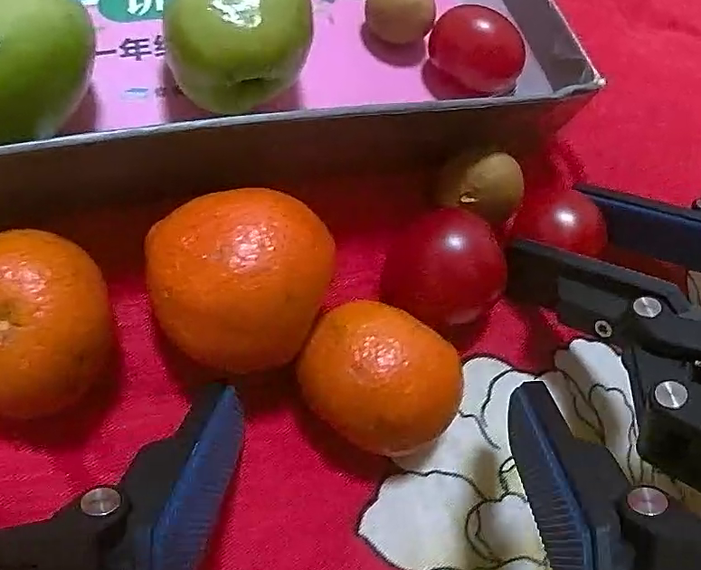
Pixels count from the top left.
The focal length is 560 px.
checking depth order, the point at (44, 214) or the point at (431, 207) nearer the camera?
The point at (44, 214).
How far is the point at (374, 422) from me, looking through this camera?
118 mm.
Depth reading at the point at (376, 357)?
119 mm.
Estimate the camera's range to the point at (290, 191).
146 mm.
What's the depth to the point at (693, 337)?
106 mm.
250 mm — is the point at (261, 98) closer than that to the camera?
Yes.
